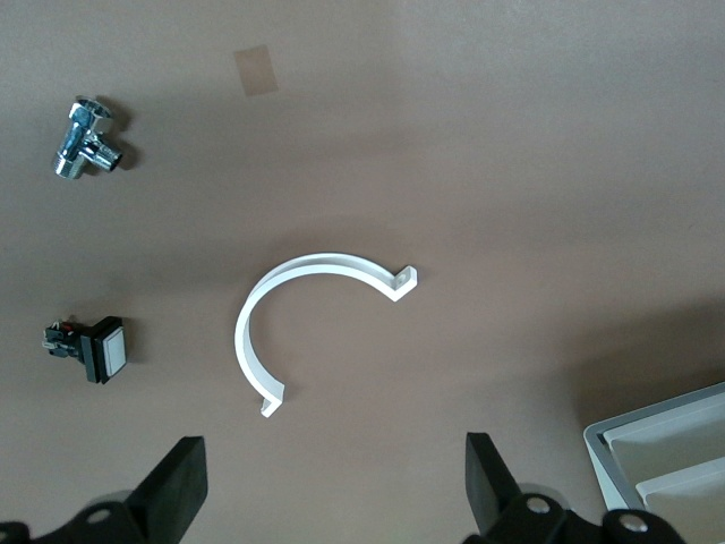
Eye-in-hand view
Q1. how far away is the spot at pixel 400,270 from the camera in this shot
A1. about 37 centimetres

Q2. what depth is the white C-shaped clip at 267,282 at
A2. about 36 centimetres

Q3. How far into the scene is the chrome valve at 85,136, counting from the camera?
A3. about 30 centimetres

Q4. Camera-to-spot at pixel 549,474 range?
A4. about 50 centimetres

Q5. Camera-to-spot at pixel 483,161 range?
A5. about 34 centimetres

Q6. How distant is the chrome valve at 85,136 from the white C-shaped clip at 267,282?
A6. about 16 centimetres

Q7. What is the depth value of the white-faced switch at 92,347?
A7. about 36 centimetres

